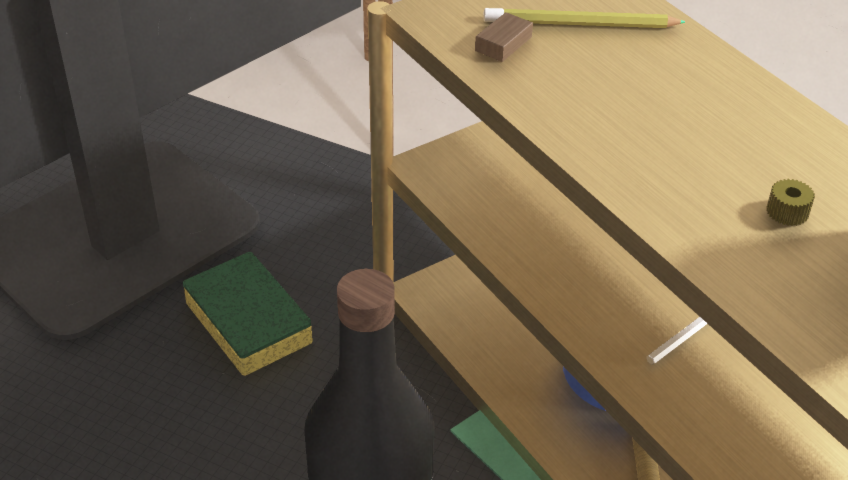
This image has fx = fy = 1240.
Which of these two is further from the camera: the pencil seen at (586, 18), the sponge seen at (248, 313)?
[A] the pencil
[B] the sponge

B

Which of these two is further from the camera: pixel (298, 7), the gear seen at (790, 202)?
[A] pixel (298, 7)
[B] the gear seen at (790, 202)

A

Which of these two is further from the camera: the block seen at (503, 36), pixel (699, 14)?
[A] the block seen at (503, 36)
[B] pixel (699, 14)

B

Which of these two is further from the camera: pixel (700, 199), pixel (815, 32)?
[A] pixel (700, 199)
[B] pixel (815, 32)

B

